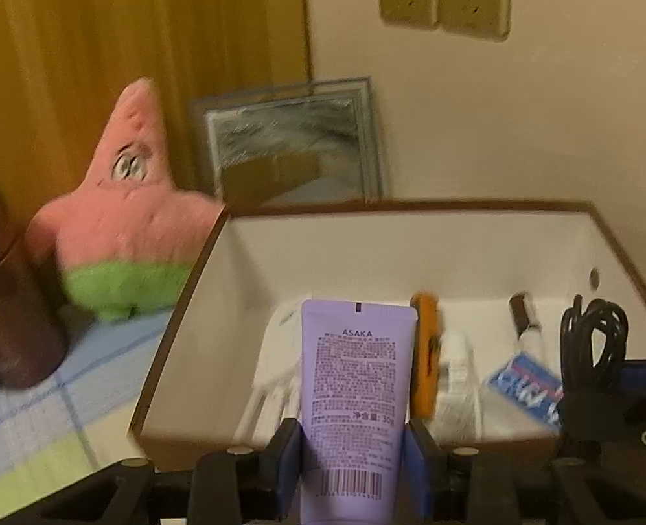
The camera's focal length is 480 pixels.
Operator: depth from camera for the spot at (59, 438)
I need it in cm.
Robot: The estimated depth of the spot at (59, 438) from the camera is 37.2 cm.
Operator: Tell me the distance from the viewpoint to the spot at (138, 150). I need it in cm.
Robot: The spot at (138, 150) appears at a camera distance of 47.5 cm.
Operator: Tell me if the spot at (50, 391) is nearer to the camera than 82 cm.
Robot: Yep.
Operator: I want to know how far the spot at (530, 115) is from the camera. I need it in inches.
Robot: From the viewpoint of this photo, the spot at (530, 115) is 16.8 in away.
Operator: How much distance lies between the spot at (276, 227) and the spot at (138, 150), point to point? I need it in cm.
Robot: The distance separating the spot at (276, 227) and the spot at (138, 150) is roughly 18.0 cm.
